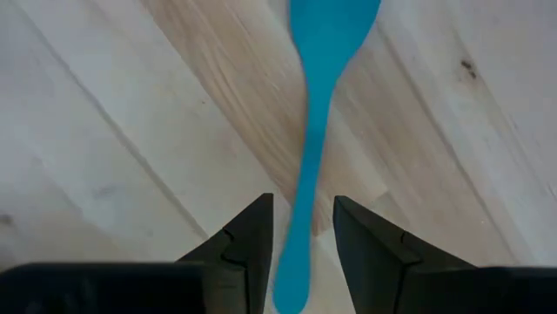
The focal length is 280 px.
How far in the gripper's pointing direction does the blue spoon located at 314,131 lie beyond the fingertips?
3.0cm
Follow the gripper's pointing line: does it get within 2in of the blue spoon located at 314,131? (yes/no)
yes
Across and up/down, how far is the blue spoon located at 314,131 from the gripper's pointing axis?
0.6cm to the right, 2.2cm up
